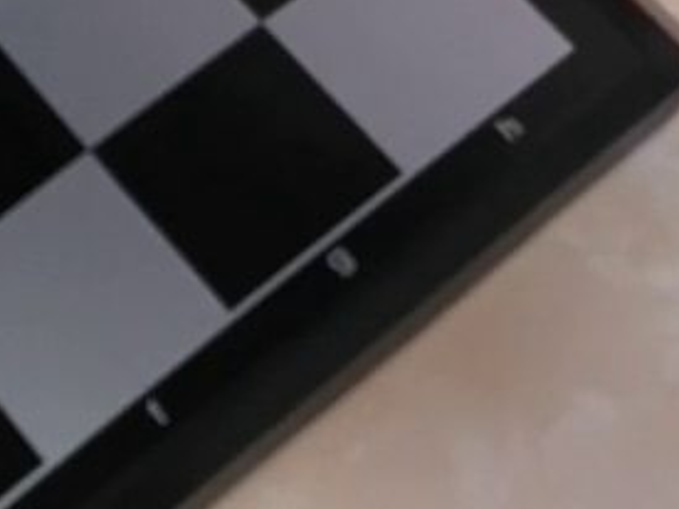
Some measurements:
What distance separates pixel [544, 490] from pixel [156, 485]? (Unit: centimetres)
5.6cm
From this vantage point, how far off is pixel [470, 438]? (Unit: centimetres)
18.1cm
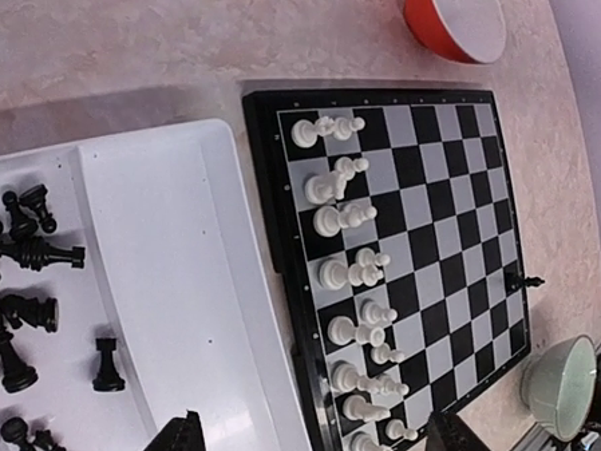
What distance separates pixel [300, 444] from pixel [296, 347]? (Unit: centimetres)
6.5cm
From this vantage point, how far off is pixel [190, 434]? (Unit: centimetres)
9.2cm
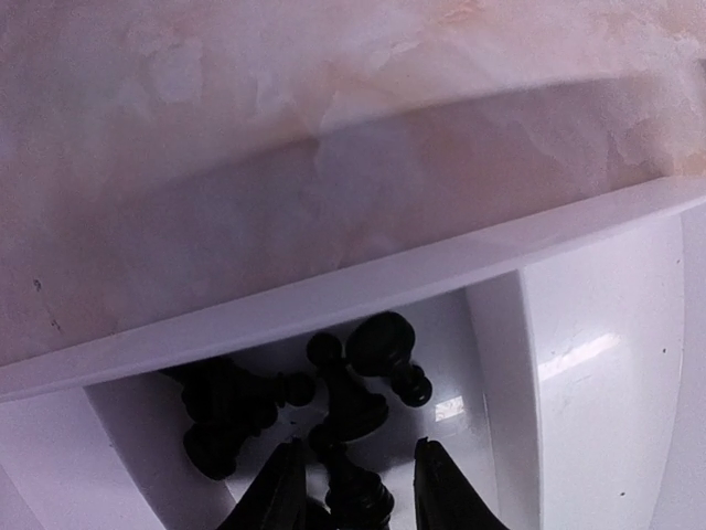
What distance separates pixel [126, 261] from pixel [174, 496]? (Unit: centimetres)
5.8cm
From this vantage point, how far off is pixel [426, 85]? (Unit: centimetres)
8.5cm
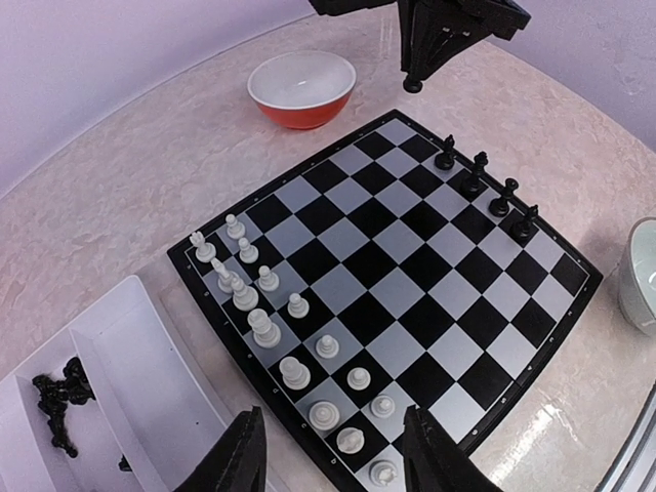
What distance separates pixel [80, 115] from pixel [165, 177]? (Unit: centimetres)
24.7cm
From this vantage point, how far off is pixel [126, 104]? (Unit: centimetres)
48.4cm
